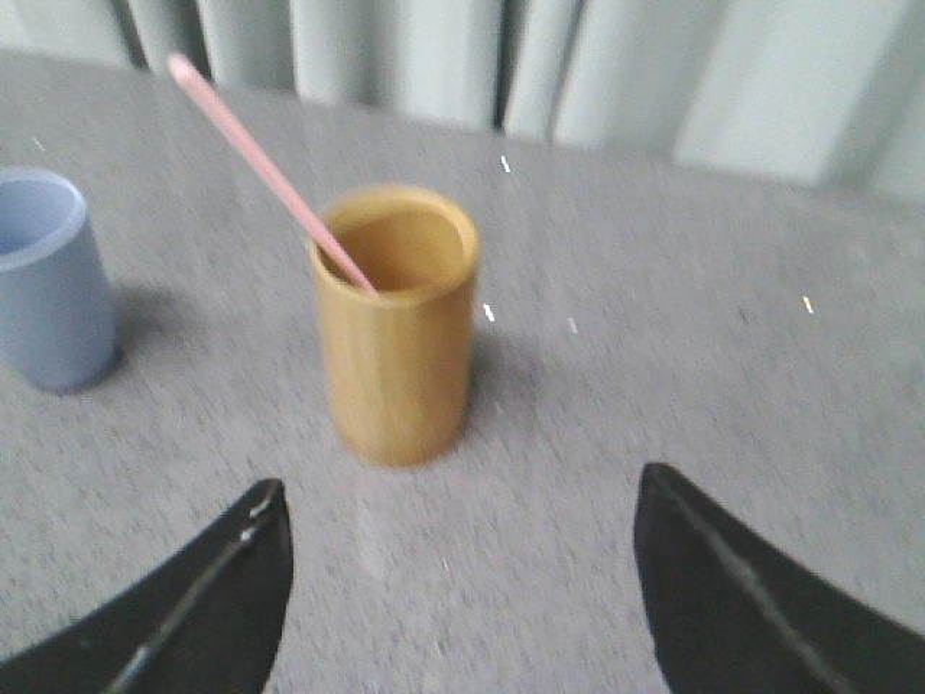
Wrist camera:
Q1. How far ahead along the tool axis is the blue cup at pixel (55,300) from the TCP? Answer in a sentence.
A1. The axial distance from the jaws to the blue cup at pixel (55,300) is 0.25 m.

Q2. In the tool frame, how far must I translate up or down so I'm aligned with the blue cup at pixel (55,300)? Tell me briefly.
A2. Move the gripper 0.04 m down.

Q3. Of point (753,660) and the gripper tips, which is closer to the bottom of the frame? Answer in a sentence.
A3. Point (753,660) is nearer the bottom of the frame than the gripper tips.

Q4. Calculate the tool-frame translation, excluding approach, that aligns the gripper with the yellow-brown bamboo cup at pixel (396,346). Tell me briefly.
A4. You'd move 0.03 m to the left and 0.05 m down.

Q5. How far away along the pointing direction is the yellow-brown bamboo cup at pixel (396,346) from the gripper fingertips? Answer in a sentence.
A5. The axial distance from the jaws to the yellow-brown bamboo cup at pixel (396,346) is 0.20 m.

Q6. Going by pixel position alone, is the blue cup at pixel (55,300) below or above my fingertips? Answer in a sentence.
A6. In the photo, the blue cup at pixel (55,300) is above the fingertips.

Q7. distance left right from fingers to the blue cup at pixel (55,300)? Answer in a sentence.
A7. The arm's lateral step to align the jaws with the blue cup at pixel (55,300) is 0.21 m to the left.

